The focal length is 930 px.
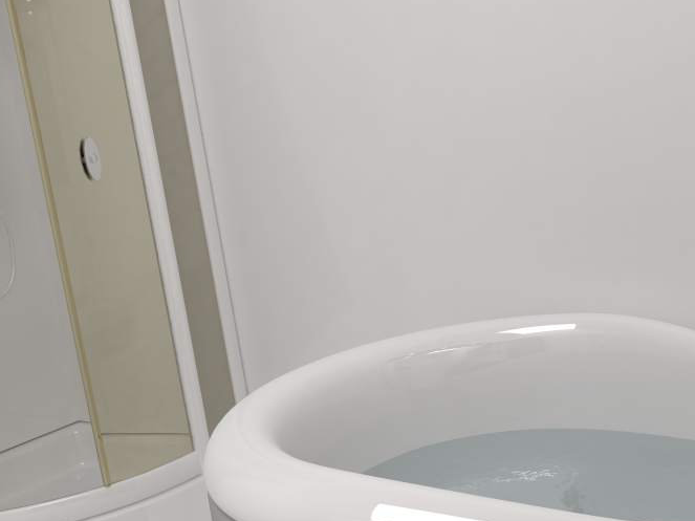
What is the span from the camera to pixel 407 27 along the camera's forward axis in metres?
2.16

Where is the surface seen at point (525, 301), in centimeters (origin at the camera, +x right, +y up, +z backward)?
(41, -9, -211)

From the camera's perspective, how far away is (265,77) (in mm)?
2460

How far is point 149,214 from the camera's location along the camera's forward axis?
246 cm

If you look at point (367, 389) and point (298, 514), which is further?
point (367, 389)

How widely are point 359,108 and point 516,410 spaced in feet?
2.76

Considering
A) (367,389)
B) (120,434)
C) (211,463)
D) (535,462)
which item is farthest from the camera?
(120,434)

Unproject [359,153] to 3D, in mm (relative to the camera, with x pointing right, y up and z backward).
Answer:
(29, 267, -2321)

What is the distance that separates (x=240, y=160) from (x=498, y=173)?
81 cm

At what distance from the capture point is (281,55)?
241 centimetres

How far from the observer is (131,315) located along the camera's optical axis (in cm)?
241

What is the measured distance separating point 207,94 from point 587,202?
45.5 inches

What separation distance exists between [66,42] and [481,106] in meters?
1.02

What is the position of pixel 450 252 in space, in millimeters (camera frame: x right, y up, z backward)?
(246, 20, -2213)

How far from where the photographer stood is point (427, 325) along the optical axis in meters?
2.30

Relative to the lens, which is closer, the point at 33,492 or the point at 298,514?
the point at 298,514

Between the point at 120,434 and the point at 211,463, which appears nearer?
the point at 211,463

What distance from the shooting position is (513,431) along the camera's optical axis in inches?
76.2

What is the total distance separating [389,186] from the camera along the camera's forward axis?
2.28 meters

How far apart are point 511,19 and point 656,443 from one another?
0.94 meters

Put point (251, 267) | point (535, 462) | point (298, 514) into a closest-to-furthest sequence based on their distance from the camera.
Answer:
1. point (298, 514)
2. point (535, 462)
3. point (251, 267)

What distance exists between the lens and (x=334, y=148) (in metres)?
2.37

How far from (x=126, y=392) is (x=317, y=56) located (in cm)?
98
